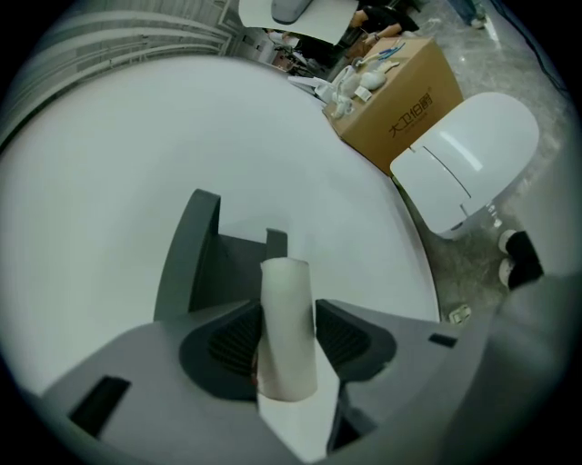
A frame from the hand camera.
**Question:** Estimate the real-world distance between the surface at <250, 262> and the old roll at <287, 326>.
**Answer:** The distance is about 0.112 m.

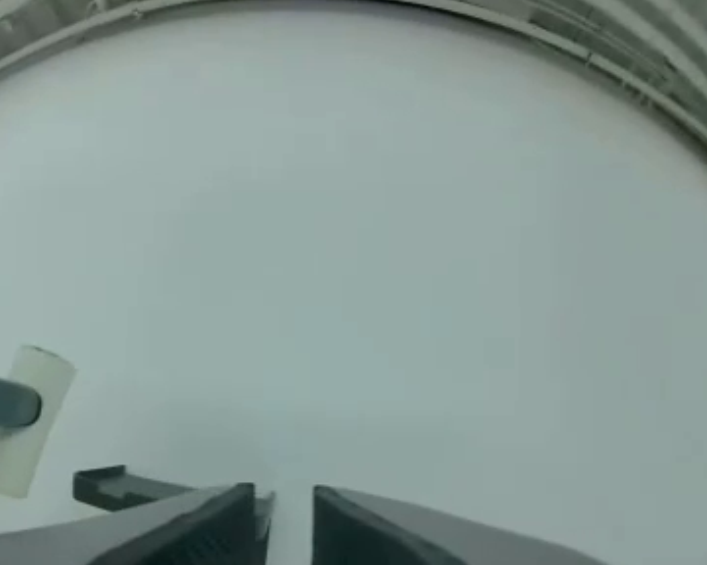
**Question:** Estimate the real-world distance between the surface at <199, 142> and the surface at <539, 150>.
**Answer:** The distance is about 0.696 m.

